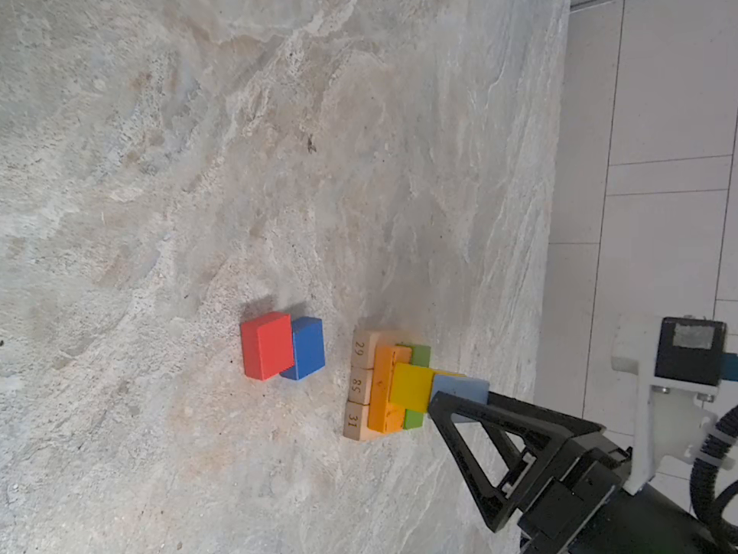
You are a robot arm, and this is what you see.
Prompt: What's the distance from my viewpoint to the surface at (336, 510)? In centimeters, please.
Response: 38.5 centimeters or so.

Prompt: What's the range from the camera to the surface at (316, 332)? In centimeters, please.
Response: Close to 32.6 centimeters.

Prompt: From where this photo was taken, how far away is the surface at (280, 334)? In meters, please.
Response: The depth is 0.297 meters.

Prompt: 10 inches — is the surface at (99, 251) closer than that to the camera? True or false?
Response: True.

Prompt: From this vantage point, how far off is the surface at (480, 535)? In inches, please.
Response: Roughly 25.5 inches.

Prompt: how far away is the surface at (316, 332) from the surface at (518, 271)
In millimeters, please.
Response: Best guess: 421 millimeters.

